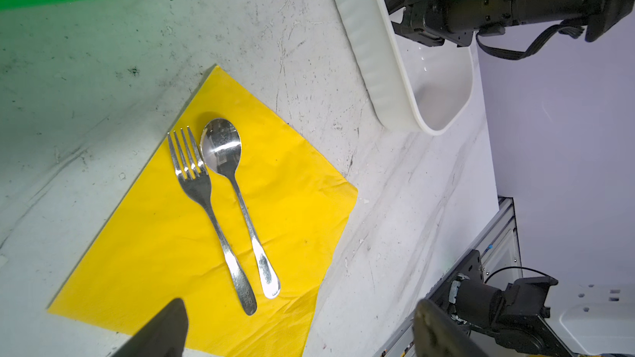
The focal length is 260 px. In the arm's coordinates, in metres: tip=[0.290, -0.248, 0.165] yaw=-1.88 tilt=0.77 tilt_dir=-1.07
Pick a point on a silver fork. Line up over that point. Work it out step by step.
Silver fork: at (208, 215)
Where the gripper would land: (202, 243)
Offset right in the image ~ 0.004 m
Offset up in the image ~ 0.021 m
Image right, in the arm's axes = (cos(yaw), sin(yaw)) = (cos(-1.88), sin(-1.88)) = (-0.304, -0.953)
Image up, in the arm's axes = (-sin(yaw), cos(yaw)) = (0.953, -0.304)
Move = offset right * image right + offset up * image up = 0.004 * (-0.304, -0.953) + 0.021 * (0.953, -0.304) = (0.019, -0.010) m
Target = tip + move = (0.290, -0.248) + (0.019, -0.010) = (0.309, -0.258) m
Distance to move = sqrt(0.019**2 + (-0.010)**2) = 0.021 m
Lined up before the move (within 0.02 m)? 0.021 >= 0.02, so no
